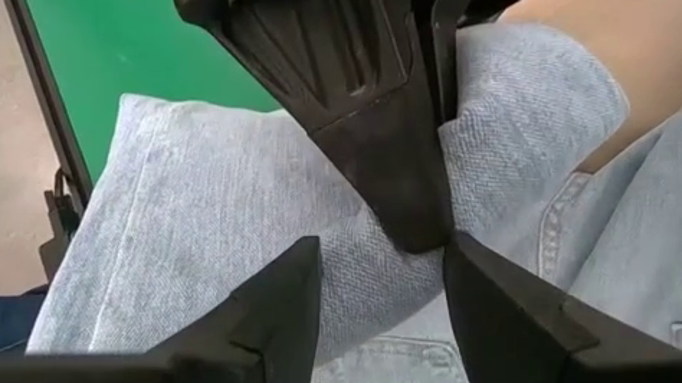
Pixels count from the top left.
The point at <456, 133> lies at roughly 10.7 cm from the camera.
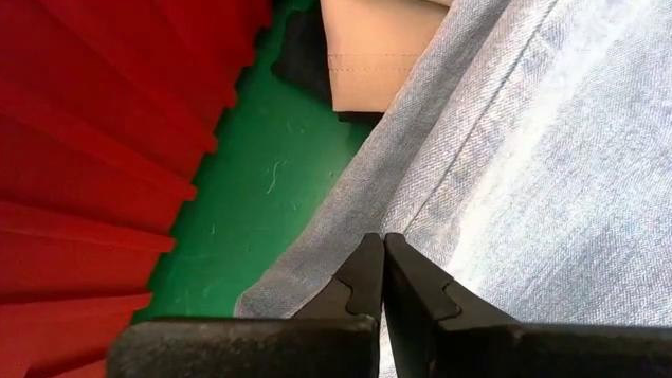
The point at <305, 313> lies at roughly 6.0 cm from the camera.
